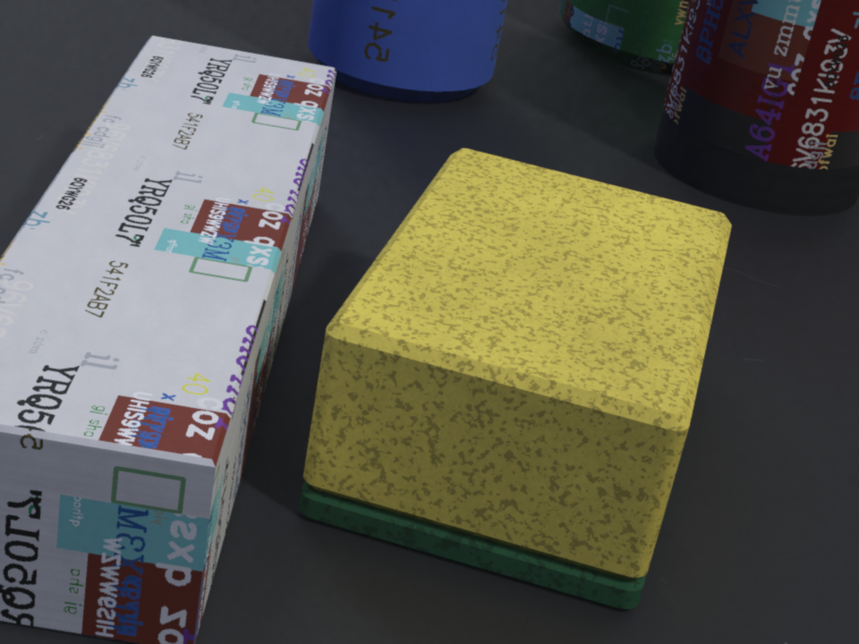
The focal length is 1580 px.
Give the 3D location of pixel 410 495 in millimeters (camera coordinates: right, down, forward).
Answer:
(-3, 31, 278)

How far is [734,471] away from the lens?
326 mm

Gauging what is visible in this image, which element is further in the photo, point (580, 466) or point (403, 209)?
point (403, 209)

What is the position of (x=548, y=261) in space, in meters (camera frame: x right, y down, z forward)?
(0.023, -0.012, 0.305)

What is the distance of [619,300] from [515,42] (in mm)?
285

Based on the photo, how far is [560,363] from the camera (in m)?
0.269

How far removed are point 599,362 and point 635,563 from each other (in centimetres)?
3.5

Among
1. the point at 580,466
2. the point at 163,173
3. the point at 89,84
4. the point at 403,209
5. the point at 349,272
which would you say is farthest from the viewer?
the point at 89,84

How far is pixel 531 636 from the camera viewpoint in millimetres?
268

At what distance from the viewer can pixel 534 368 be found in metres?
0.266

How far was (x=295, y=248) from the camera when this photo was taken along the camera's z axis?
34.8 centimetres

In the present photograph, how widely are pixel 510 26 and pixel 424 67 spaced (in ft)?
0.360

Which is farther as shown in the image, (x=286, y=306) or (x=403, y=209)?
(x=403, y=209)

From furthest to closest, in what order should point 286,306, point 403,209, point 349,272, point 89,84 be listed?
point 89,84 → point 403,209 → point 349,272 → point 286,306

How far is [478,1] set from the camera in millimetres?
477

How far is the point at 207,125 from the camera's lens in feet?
1.140

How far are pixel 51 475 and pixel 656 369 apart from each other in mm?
104

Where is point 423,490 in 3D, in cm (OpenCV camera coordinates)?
(-0.1, 3.0, 27.7)

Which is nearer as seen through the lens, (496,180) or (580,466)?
(580,466)

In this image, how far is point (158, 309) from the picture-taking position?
0.270 metres

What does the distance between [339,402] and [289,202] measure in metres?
0.061

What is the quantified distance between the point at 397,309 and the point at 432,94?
8.70 inches

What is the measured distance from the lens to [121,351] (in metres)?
0.256
